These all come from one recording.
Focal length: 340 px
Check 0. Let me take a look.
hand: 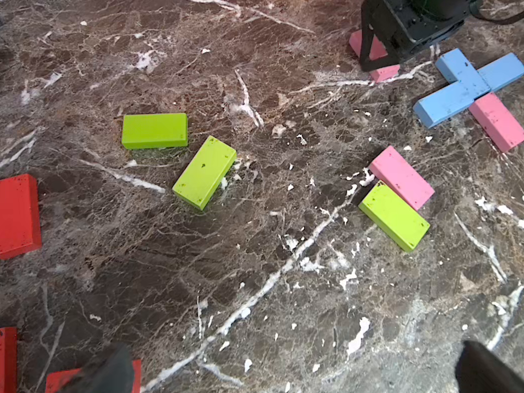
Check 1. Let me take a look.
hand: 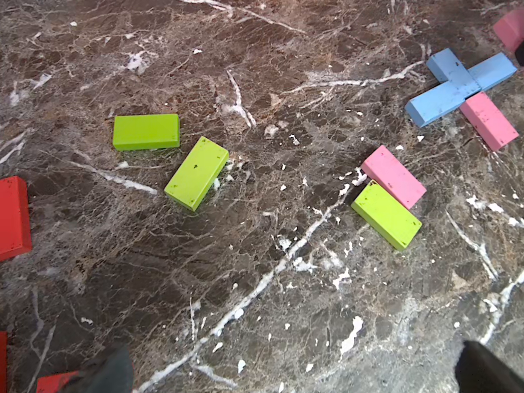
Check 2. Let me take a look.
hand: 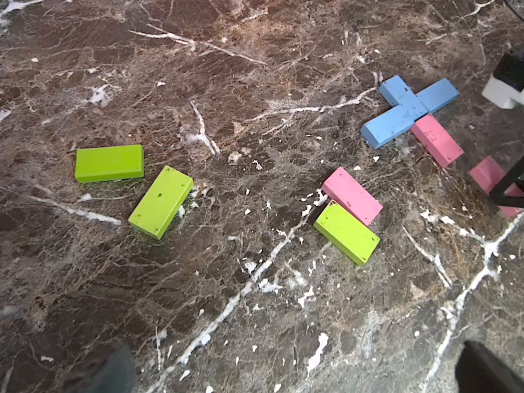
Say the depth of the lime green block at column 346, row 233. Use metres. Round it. 0.33 metres
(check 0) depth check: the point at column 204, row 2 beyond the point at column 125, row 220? yep
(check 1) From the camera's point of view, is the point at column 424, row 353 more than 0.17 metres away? yep
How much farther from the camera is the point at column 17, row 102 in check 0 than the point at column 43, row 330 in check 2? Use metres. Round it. 0.05 metres
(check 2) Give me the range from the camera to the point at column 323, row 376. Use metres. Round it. 0.30 metres
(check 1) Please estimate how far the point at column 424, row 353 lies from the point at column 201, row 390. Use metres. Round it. 0.19 metres
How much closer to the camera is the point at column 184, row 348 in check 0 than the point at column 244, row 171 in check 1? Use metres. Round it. 0.05 metres
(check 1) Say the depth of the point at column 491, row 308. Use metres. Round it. 0.30 metres
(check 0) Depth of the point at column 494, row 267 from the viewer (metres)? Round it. 0.31 metres
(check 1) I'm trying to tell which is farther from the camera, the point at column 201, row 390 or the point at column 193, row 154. the point at column 193, row 154
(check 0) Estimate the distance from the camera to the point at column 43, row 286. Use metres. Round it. 0.30 metres
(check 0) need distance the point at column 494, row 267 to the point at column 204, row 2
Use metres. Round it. 0.41 metres
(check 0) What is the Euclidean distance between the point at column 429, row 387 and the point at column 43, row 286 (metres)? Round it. 0.33 metres
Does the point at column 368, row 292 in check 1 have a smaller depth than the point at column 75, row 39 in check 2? yep
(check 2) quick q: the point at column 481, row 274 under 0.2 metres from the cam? nope
